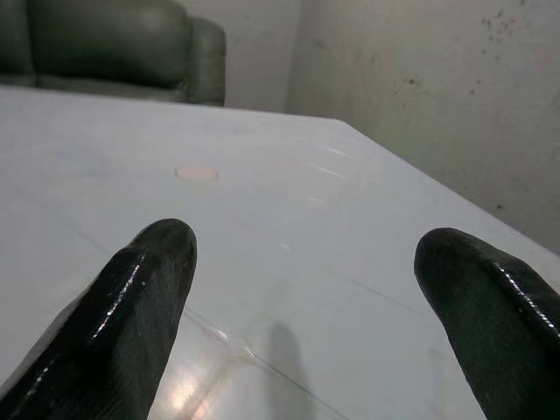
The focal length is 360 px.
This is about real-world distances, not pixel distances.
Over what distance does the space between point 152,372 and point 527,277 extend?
78mm

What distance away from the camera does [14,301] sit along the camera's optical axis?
0.198 meters

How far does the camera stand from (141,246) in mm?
79

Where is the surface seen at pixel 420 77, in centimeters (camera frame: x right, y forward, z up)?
(34.1, 88.1, 32.9)

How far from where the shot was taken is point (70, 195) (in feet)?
1.035

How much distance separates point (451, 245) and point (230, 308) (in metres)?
0.160

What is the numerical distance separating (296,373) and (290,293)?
6.4cm

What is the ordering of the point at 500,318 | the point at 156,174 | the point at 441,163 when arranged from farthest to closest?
the point at 441,163 → the point at 156,174 → the point at 500,318

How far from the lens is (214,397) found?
166 millimetres

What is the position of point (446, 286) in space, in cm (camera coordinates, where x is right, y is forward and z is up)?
(4.1, 8.8, -1.9)

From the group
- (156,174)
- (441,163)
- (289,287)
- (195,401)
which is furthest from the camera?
(441,163)

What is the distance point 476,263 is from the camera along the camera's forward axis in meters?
0.077

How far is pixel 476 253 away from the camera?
0.079 metres

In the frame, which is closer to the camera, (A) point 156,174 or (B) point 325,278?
(B) point 325,278

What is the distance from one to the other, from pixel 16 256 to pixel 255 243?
166 millimetres

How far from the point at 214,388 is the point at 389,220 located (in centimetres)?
27.1

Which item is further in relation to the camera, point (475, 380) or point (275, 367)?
point (275, 367)

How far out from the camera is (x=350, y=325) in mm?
223

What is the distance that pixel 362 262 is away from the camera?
0.295 meters

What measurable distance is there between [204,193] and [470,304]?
0.315 meters

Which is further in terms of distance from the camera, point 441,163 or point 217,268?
point 441,163

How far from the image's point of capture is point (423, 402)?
17.9 centimetres

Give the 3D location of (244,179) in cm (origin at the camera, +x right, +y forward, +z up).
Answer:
(-4.6, 41.9, 3.5)
